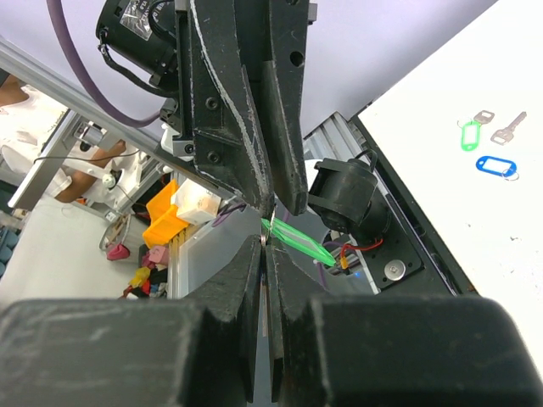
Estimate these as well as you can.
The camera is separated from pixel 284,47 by 16 centimeters.
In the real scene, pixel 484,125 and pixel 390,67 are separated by 25 centimeters, point to point.
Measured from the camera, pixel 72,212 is 252 centimeters away.
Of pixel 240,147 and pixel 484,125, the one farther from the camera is pixel 484,125.
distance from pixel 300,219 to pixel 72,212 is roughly 244 centimeters
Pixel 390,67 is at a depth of 65 centimeters.
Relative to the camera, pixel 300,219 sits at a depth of 64 centimeters.
